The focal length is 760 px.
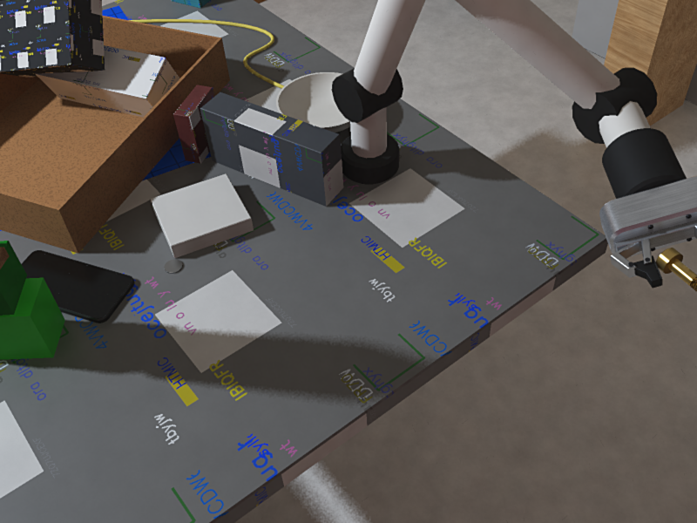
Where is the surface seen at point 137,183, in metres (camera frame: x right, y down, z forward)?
(-0.288, -0.106, 1.031)

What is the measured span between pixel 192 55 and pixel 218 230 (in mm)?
386

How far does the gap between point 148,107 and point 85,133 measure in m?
0.106

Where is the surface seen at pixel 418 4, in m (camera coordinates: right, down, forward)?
(0.073, -0.267, 0.785)

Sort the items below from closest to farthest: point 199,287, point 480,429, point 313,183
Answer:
point 199,287 → point 313,183 → point 480,429

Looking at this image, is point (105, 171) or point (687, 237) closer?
point (687, 237)

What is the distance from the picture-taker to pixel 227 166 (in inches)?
41.35

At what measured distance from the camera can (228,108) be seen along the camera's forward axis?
99.2 cm

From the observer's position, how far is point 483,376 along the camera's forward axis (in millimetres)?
1700

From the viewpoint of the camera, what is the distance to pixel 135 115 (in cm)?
113.8

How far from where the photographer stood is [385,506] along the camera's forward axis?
1.505 meters

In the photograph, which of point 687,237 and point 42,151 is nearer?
point 687,237

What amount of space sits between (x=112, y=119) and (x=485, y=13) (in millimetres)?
623

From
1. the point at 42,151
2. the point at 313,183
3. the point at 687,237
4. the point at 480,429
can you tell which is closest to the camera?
the point at 687,237

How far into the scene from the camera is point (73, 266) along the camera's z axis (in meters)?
0.925

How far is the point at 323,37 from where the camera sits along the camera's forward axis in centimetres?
270.4

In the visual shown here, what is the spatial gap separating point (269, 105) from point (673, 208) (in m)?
0.643

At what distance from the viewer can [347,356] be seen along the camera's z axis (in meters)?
0.824

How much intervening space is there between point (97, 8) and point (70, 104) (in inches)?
6.62

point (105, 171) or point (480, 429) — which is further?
point (480, 429)

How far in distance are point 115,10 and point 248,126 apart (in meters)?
0.572

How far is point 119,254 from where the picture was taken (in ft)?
3.102

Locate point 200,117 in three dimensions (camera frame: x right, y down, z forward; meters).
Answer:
(-0.201, -0.196, 1.028)
